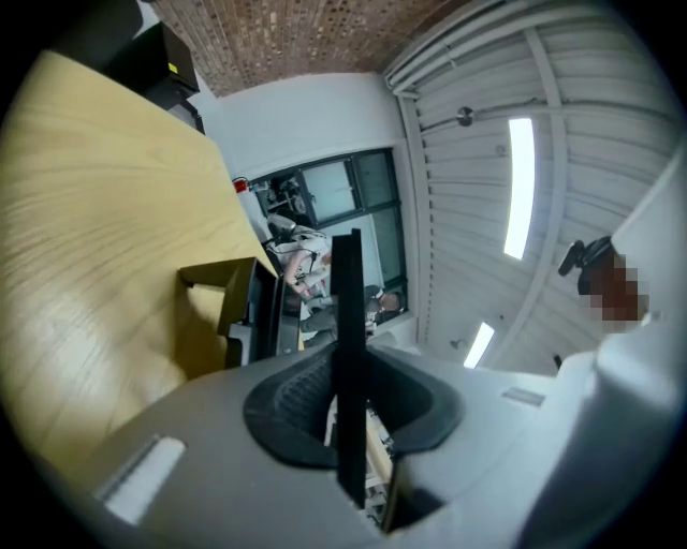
(1) Find which of the black handset seen at x=346, y=323 and the spot at pixel x=336, y=134 lies farther from the camera.
Solution: the spot at pixel x=336, y=134
(2) Estimate the distance that separates the spot at pixel x=336, y=134 and the black handset seen at x=346, y=323. Round it.
Solution: 2.3 metres
(3) Which is at a greater distance from the camera, the spot at pixel x=413, y=154 or the spot at pixel x=368, y=127?
Solution: the spot at pixel x=413, y=154
(4) Estimate the camera's range to the spot at pixel x=377, y=127. Round it.
Solution: 1.7 metres
(5) The spot at pixel x=442, y=217 — depth? Round it.
Solution: 2.2 metres
(6) Is it the spot at pixel x=303, y=278 or the spot at pixel x=353, y=151 that's farther from the camera?
Solution: the spot at pixel x=353, y=151
(7) Straight-line distance, the spot at pixel x=353, y=151 to the spot at pixel x=413, y=154? Round it.
Solution: 0.9 metres
(8) Please give distance of the spot at pixel x=368, y=127 from the spot at pixel x=442, y=217. Round it.
Solution: 1.7 metres
